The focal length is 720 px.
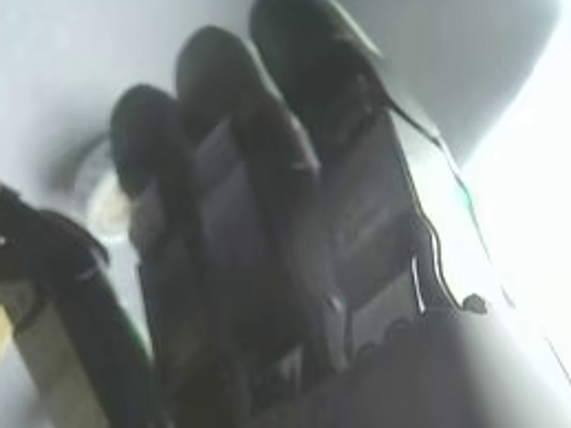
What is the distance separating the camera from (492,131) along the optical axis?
320mm

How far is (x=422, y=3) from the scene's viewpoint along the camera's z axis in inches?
11.96

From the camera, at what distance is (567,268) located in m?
0.347

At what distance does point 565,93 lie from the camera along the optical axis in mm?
301

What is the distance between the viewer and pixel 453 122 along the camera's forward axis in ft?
1.052
